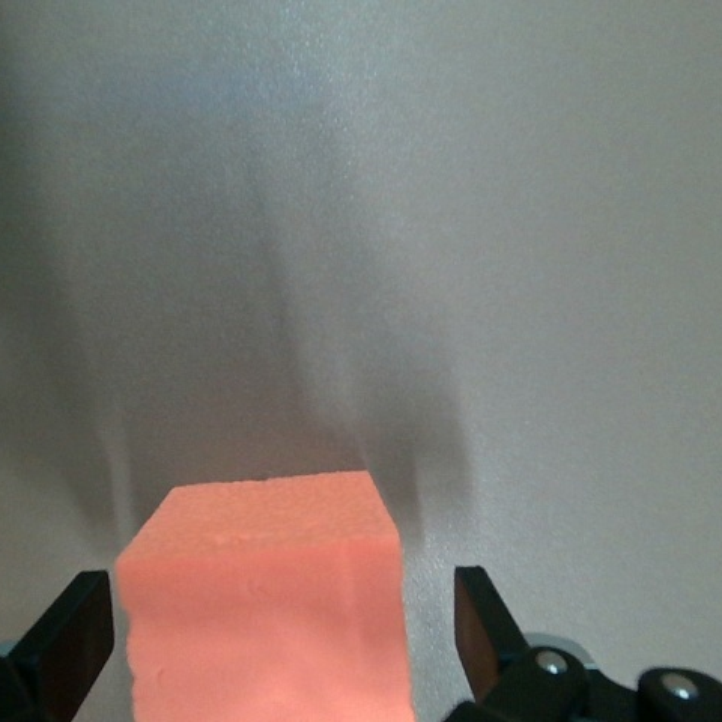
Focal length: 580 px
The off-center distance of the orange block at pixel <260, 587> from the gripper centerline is 0.3 centimetres to the left.
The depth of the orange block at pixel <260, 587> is 12.4 centimetres.
